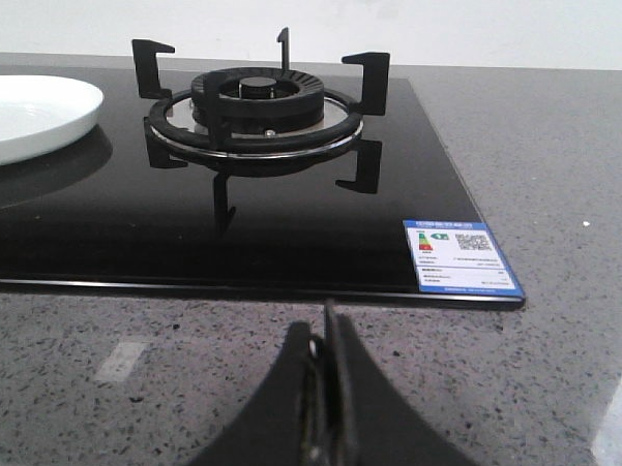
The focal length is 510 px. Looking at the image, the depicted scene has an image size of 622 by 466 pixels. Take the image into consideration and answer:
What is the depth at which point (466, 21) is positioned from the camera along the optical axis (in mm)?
651

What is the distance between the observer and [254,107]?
1.239 feet

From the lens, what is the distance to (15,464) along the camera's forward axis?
16.1cm

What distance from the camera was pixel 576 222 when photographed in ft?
1.009

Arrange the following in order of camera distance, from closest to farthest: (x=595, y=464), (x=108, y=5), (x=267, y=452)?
(x=267, y=452) → (x=595, y=464) → (x=108, y=5)

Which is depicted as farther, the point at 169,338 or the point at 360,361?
the point at 169,338

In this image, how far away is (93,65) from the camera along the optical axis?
2.066 feet

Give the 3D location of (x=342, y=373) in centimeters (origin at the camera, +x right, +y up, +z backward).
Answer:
(0.5, -2.4, -8.8)

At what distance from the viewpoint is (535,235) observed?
0.959ft

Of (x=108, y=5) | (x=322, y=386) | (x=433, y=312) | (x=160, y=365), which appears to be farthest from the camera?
(x=108, y=5)

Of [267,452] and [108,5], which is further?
[108,5]

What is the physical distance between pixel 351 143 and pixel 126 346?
0.246m

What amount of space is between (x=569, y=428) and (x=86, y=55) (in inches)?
27.61

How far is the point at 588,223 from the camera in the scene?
0.307 m

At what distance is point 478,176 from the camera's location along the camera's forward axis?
0.365 meters

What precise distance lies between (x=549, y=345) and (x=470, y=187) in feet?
0.512

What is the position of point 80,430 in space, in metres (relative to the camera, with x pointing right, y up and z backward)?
(-0.076, -0.065, -0.172)

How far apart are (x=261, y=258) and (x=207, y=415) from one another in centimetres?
9.0

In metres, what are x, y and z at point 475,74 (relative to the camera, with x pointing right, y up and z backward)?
(0.207, 0.199, -0.638)

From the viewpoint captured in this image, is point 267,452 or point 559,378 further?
point 559,378

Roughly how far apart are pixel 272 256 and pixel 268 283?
0.022m

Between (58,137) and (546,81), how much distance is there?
546 mm

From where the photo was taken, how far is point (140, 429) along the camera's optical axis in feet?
0.567
